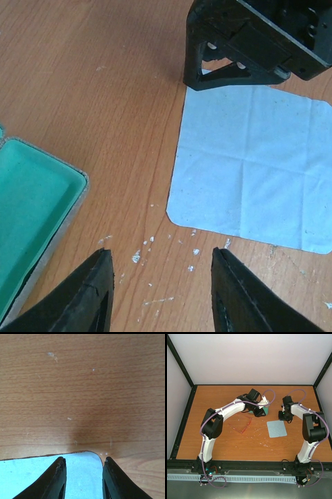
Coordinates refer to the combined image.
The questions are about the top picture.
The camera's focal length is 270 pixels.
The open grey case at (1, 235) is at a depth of 17.8 centimetres.
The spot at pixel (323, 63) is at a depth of 12.5 centimetres.
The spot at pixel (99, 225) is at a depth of 19.1 centimetres.
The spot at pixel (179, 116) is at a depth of 22.3 centimetres.
